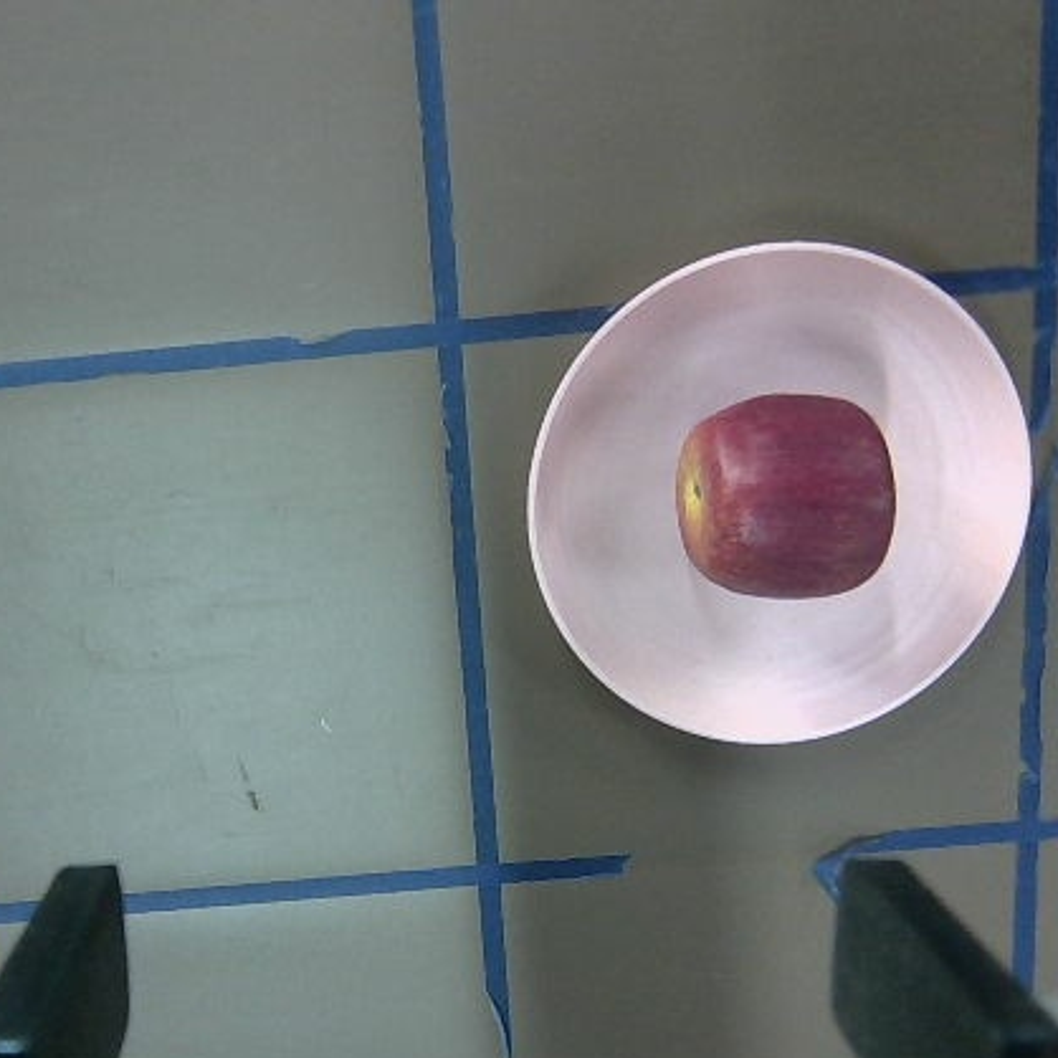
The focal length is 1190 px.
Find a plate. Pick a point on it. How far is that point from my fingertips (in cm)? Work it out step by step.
Where the fingertips would meet: pixel (477, 890), depth ≈ 15.9 cm
Plate: pixel (763, 317), depth ≈ 46.4 cm
Forward = object depth − fingertip depth = 46.4 − 15.9 = 30.5 cm
Right of the fingertips ≈ 13.4 cm
Down from the fingertips ≈ -15.1 cm
Total distance = √(forward² + right² + down²) = √(30.5² + 13.4² + (-15.1)²) = 36.6 cm
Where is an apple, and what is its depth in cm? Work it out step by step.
Location: (785, 479)
Opposite edges: (677, 496), (894, 496)
Span in the image = 894 − 677 = 217 px
Actual span ≈ 7.6 cm
Distance = focal length × actual span ÷ span in the image = 1190 × 7.6 ÷ 217 = 41.7 cm
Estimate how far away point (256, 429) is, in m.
0.48
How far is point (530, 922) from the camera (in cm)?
53.3
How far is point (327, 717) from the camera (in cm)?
51.2
